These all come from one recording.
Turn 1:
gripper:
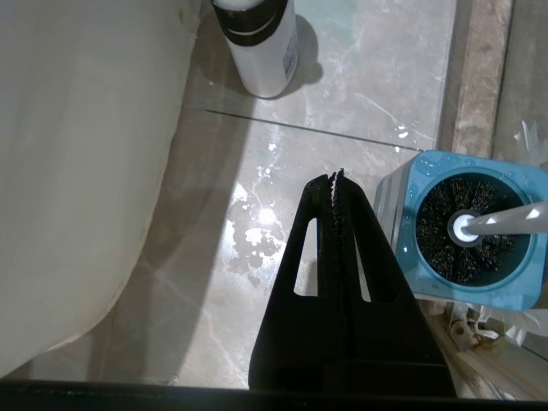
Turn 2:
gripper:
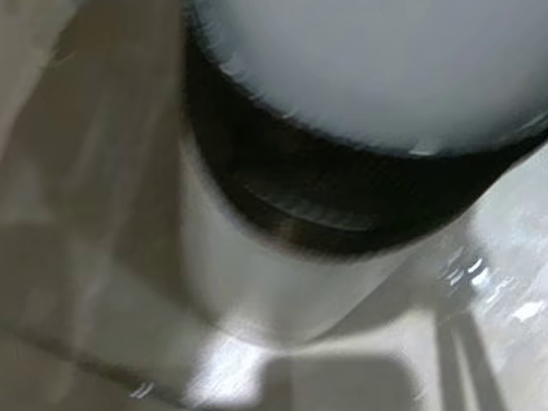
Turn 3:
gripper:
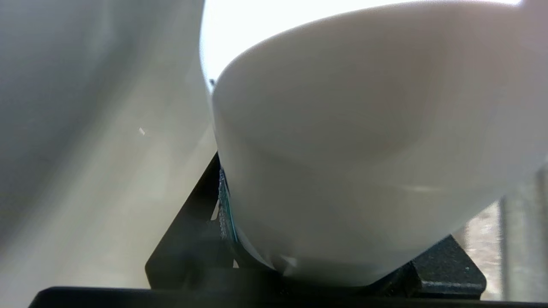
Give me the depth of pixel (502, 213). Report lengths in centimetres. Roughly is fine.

37 cm

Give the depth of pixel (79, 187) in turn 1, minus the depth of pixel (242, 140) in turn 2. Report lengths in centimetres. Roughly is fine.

20 cm

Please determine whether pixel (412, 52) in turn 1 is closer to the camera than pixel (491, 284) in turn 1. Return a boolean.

false

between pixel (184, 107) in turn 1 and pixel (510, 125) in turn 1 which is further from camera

pixel (184, 107) in turn 1

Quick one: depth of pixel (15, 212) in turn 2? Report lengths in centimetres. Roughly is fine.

28 cm

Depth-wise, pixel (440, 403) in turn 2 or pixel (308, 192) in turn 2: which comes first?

pixel (308, 192) in turn 2

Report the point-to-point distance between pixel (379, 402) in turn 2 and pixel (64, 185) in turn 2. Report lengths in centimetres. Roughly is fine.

13 cm

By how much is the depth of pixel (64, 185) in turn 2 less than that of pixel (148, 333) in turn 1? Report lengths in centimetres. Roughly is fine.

17 cm

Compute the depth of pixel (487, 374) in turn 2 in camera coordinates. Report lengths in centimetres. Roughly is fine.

28 cm

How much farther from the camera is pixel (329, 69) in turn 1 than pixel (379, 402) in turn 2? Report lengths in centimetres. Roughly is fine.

18 cm

